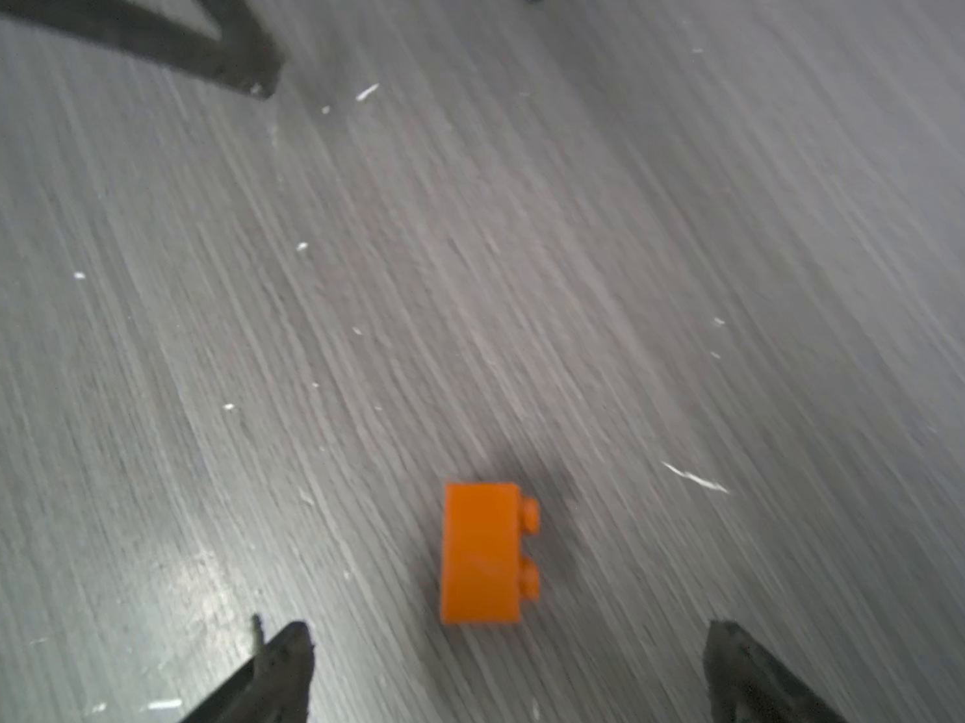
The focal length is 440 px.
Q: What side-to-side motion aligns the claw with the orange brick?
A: Just about 1.2 cm to the left.
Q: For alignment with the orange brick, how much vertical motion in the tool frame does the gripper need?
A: 0.7 cm up in the tool frame.
